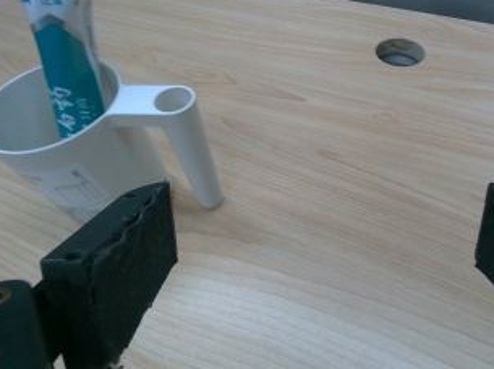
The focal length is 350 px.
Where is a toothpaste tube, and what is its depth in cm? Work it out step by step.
Location: (57, 0)
Opposite edges: (41, 59), (95, 43)
Size in pixels = sqrt((95 - 41)**2 + (59 - 43)**2) = 56 px
True size ~ 2.8 cm
Depth = focal length * true size / size in pixels = 350 * 2.8 / 56 = 17.5 cm
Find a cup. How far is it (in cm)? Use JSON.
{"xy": [83, 169], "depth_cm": 18.4}
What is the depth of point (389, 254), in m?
0.23
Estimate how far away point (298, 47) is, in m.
0.37
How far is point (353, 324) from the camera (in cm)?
20.3
